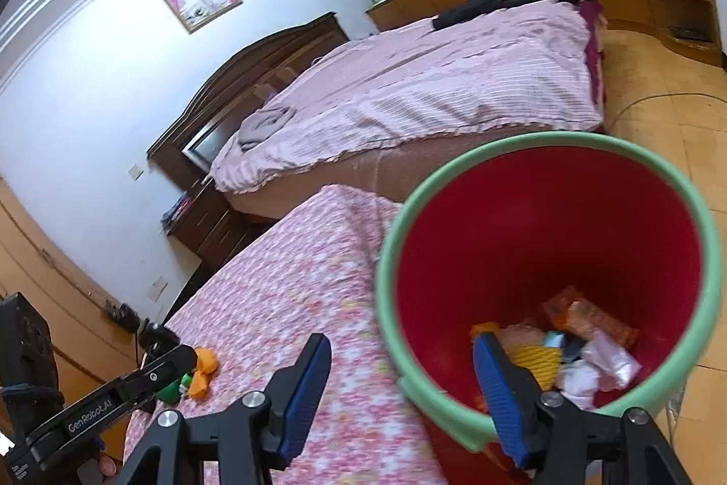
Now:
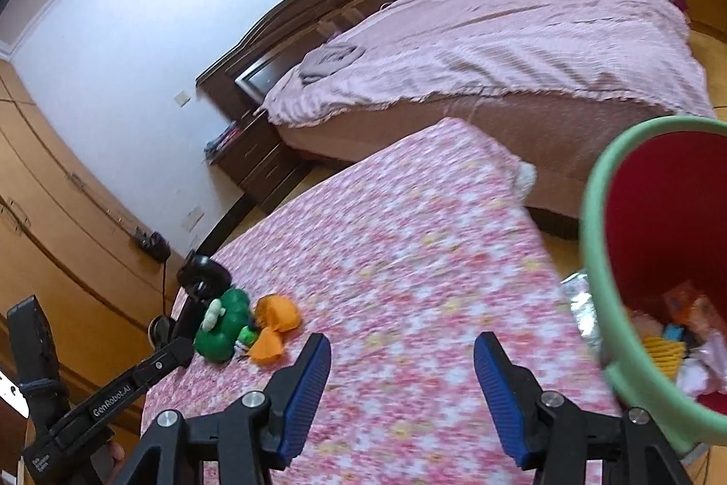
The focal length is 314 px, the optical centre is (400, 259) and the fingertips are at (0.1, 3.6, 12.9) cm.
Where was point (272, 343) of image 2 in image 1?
[200, 383]
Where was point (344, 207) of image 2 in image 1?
[249, 274]
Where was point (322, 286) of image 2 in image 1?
[232, 337]
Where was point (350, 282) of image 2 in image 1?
[247, 332]
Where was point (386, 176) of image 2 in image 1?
[277, 245]
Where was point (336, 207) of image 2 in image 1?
[245, 274]
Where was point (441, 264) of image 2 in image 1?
[296, 312]
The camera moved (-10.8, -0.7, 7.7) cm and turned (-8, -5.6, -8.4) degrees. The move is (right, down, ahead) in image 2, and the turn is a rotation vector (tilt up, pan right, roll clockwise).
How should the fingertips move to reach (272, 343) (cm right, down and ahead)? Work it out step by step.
In image 1: (200, 383)
Lens distortion: too large to triangulate
Depth ≈ 25.1 cm
Right of the camera ≈ -11.2 cm
Down from the camera ≈ 7.3 cm
Offset = (right, down, depth) - fingertips = (-11.2, 7.3, 25.1) - (0.1, 3.6, 12.9) = (-11.3, 3.7, 12.2) cm
If I closed now, would that point be between the fingertips? no
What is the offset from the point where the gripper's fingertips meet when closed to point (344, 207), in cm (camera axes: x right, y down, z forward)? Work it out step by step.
In image 1: (249, 274)
Lens distortion: too large to triangulate
Depth ≈ 35.5 cm
Right of the camera ≈ -6.4 cm
Down from the camera ≈ -6.1 cm
Offset = (right, down, depth) - fingertips = (-6.4, -6.1, 35.5) - (0.1, 3.6, 12.9) = (-6.5, -9.7, 22.6) cm
If I closed now, would that point be between the fingertips? no
